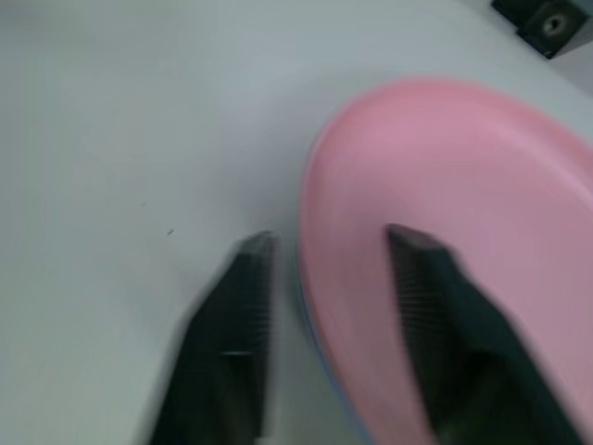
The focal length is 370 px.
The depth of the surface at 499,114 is 8 inches.
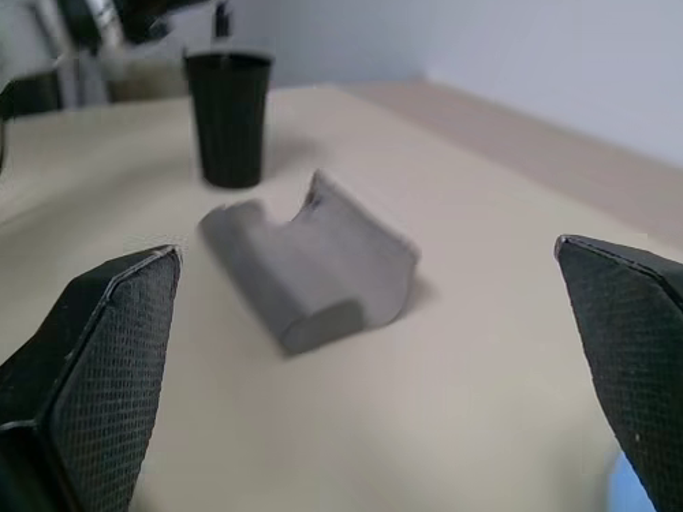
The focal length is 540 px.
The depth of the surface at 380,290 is 15 inches.
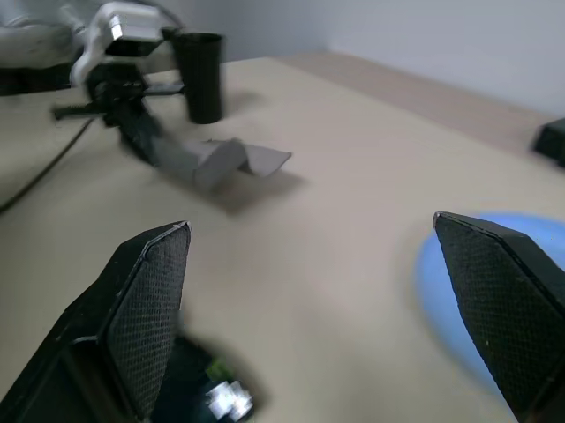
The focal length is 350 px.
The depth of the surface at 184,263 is 4 inches.
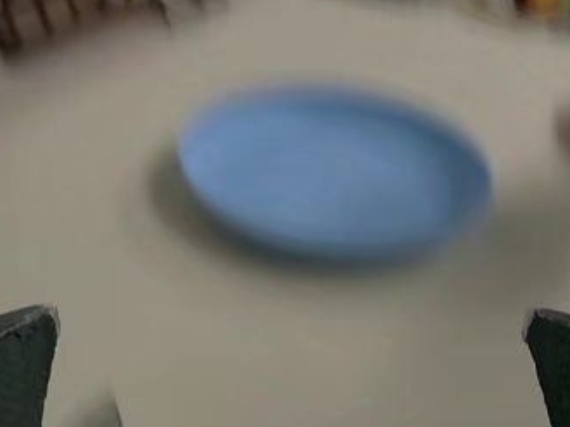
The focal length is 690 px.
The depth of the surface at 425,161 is 19 inches.
